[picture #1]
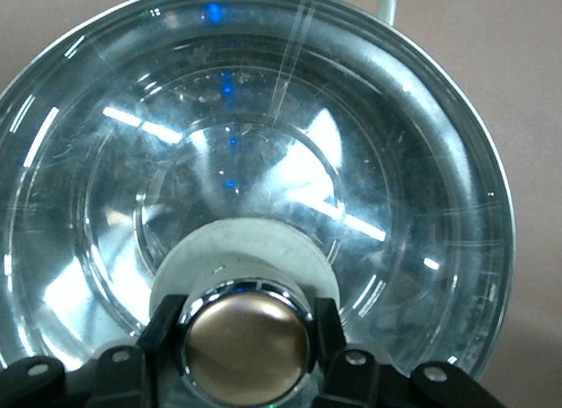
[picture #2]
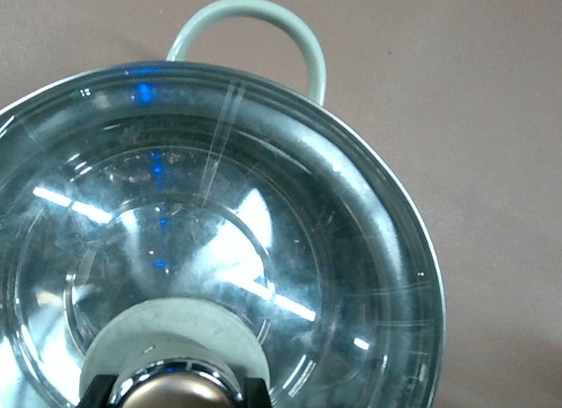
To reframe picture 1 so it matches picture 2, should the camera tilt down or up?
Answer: up
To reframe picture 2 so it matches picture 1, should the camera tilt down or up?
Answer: down
